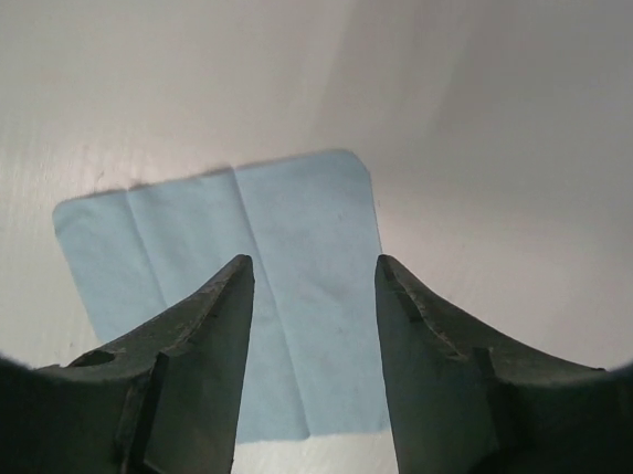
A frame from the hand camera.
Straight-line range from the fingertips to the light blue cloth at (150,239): 3.4 inches.
